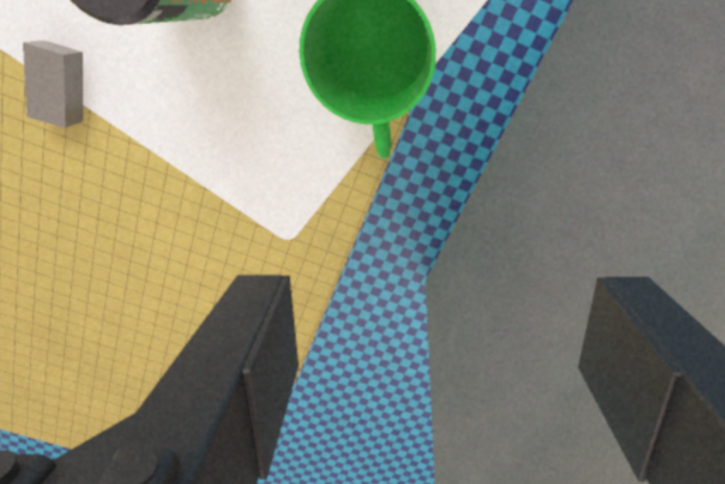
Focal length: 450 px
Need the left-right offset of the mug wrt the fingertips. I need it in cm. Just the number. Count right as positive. -3.3
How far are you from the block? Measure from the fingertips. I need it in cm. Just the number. 42.9
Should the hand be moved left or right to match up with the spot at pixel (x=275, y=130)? left
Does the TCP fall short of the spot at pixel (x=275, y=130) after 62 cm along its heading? nope
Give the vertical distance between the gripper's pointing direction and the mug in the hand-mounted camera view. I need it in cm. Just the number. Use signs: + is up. 3.5
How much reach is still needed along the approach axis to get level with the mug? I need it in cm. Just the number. 32.2
